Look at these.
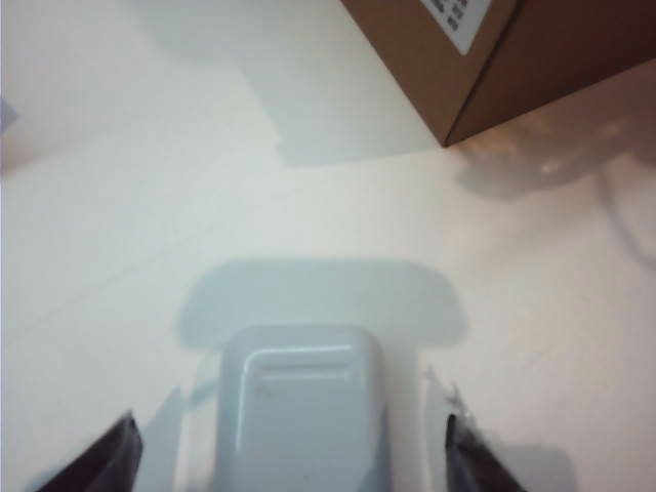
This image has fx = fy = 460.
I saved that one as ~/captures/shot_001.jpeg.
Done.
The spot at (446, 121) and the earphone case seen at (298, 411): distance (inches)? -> Approximately 4.2 in.
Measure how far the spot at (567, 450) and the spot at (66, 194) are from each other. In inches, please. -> Approximately 6.8 in.
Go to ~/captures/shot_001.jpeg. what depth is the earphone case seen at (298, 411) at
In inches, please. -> Approximately 4.4 in.
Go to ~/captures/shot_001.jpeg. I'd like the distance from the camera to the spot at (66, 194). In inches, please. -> Approximately 5.9 in.
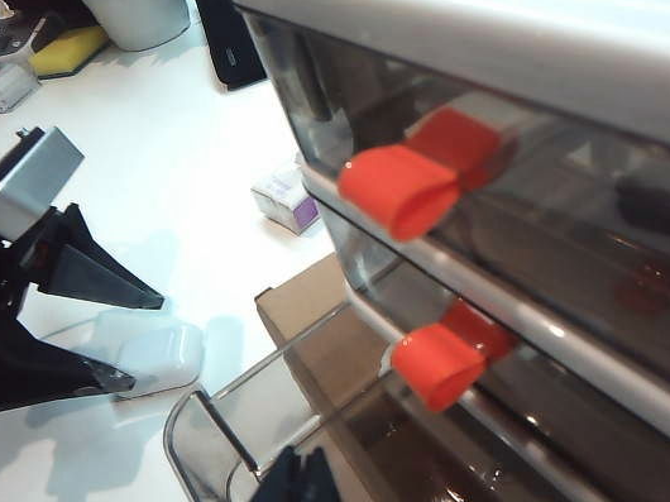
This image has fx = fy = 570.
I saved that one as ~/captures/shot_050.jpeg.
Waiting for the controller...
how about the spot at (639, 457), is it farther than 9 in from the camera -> No.
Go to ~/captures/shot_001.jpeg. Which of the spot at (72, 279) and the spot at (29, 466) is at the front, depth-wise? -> The spot at (29, 466).
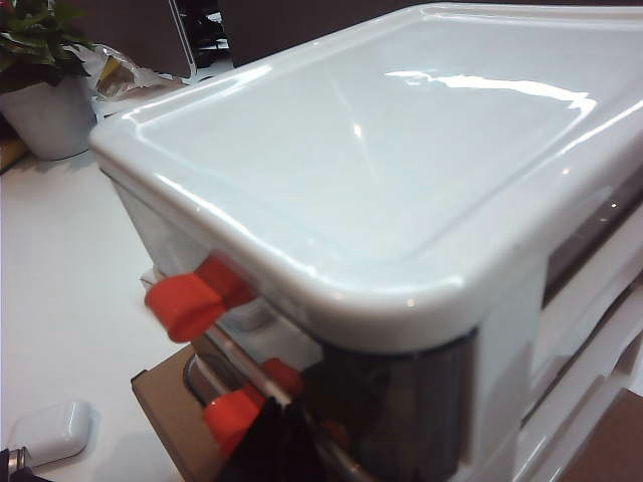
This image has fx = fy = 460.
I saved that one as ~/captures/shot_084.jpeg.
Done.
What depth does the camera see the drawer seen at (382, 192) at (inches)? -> Approximately 3.4 in.
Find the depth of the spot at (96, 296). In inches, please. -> Approximately 18.9 in.
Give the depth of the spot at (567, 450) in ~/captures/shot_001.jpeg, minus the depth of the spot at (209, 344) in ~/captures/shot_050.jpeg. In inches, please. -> -10.0 in.
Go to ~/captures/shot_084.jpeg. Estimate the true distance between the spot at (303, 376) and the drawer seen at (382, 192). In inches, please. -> Approximately 1.6 in.
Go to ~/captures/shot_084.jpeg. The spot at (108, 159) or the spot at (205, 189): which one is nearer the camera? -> The spot at (205, 189).
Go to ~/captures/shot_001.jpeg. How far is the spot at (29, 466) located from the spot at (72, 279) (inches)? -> Approximately 2.0 in.
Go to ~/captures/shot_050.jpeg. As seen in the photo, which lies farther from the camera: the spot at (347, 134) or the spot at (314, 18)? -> The spot at (347, 134).
